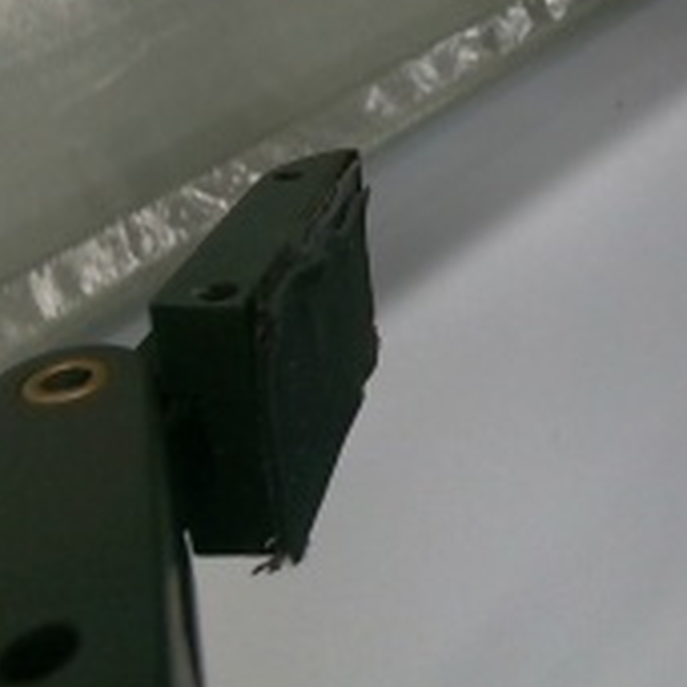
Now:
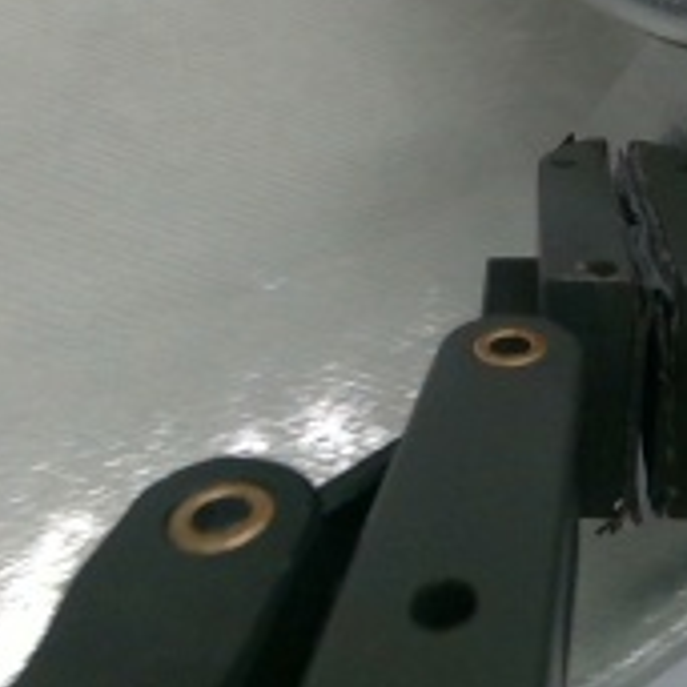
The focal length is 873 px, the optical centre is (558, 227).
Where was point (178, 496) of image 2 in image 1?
on the gripper
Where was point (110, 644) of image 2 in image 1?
on the gripper
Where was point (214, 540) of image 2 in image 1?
on the gripper
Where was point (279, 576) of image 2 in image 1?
on the gripper
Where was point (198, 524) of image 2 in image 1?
on the gripper
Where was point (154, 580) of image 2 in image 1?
on the gripper
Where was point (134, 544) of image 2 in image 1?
on the gripper
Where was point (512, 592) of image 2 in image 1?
on the gripper
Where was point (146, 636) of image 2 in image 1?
on the gripper
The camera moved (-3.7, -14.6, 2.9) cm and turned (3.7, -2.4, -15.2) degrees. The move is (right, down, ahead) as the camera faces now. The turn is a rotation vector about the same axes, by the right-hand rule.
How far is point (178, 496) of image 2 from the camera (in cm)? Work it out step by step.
Same point in image 1: it moves with the camera, so can't triangulate
Depth ≈ 6.8 cm
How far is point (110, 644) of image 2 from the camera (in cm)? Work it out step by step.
Same point in image 1: it moves with the camera, so can't triangulate
Depth ≈ 5.4 cm
